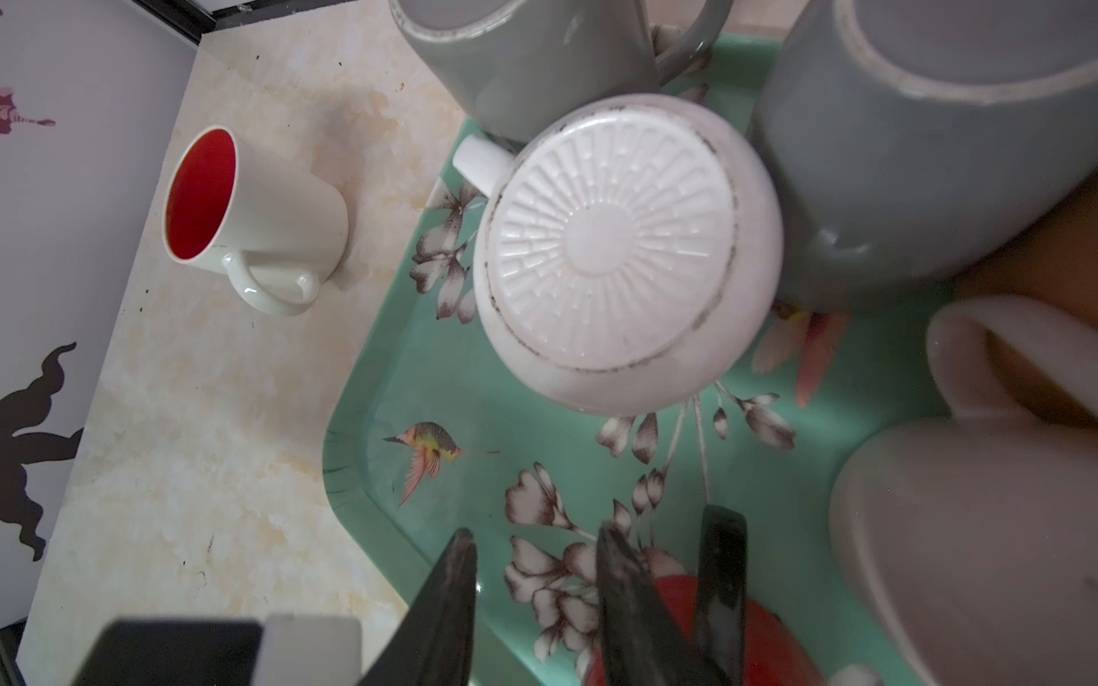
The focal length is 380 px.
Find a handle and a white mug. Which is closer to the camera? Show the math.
Handle: at (257, 296), depth ~ 23.9 cm
White mug: at (627, 263), depth ~ 10.5 cm
Depths: 10.5 < 23.9
Closer: white mug
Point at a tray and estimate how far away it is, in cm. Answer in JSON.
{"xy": [429, 373], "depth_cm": 24.1}
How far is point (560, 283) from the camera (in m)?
0.11
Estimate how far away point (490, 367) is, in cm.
22.2
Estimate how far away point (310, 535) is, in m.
0.27
